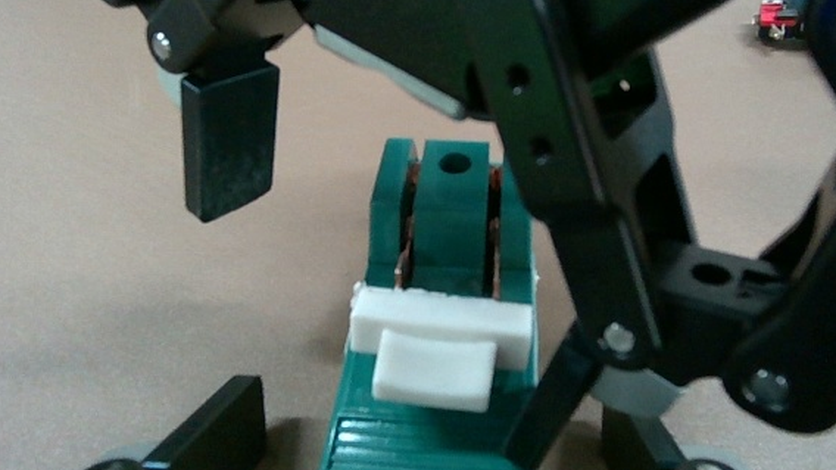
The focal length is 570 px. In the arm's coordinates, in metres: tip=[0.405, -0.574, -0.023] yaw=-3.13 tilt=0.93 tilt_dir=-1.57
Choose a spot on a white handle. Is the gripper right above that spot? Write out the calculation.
White handle: at (439, 348)
Going straight down, the gripper lands at: (433, 407)
Offset right in the image ≈ 0.004 m
Offset up in the image ≈ -0.016 m, ignoring height (the point only appears above the landing spot because of the viewpoint)
Image right, in the arm's axes = (cos(yaw), sin(yaw)) = (cos(-3.13), sin(-3.13)) = (-1.000, -0.012)
Image up, in the arm's axes = (-sin(yaw), cos(yaw)) = (0.012, -1.000)
Move = offset right × image right + offset up × image up = 0.004 × (-1.000, -0.012) + (-0.016) × (0.012, -1.000) = (-0.004, 0.016) m
Goal = tip + move = (0.405, -0.574) + (-0.004, 0.016) = (0.401, -0.558) m
Length of the move = √((-0.004)² + 0.016²) = 0.016 m
Lined up (within 0.02 m)? 0.016 < 0.02, so yes
